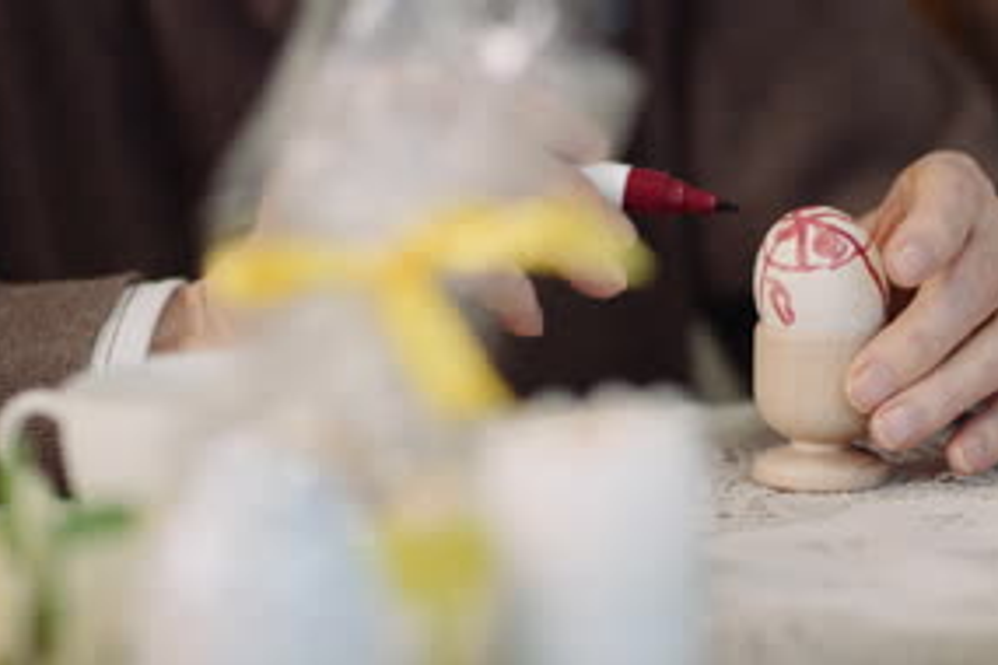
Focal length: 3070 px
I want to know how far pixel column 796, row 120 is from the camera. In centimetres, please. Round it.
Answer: 136
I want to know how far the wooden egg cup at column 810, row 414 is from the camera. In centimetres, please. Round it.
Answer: 104
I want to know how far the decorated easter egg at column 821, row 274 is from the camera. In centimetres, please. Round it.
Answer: 102
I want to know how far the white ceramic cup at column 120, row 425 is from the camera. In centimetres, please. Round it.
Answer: 82
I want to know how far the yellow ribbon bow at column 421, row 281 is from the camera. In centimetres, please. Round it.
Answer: 79
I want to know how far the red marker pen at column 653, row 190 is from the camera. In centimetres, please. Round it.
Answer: 103
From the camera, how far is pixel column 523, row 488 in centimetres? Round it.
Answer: 75
